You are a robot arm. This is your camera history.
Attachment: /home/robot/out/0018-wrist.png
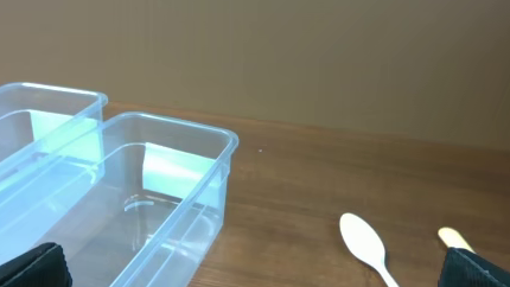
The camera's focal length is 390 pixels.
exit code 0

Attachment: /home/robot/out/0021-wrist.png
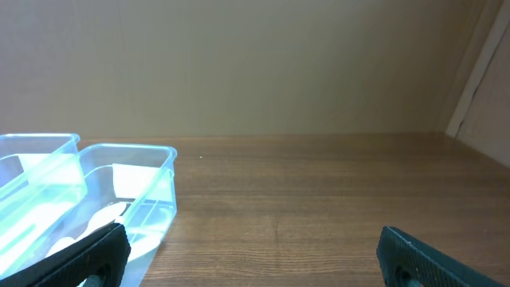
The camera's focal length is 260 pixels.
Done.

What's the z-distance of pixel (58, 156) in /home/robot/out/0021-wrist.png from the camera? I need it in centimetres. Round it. 34 cm
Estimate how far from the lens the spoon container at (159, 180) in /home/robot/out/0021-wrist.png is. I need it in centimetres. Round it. 31 cm
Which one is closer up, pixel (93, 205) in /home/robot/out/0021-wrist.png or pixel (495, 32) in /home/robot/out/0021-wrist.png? pixel (93, 205) in /home/robot/out/0021-wrist.png
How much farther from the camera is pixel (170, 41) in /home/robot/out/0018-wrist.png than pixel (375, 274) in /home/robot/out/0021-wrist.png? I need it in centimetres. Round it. 32 cm
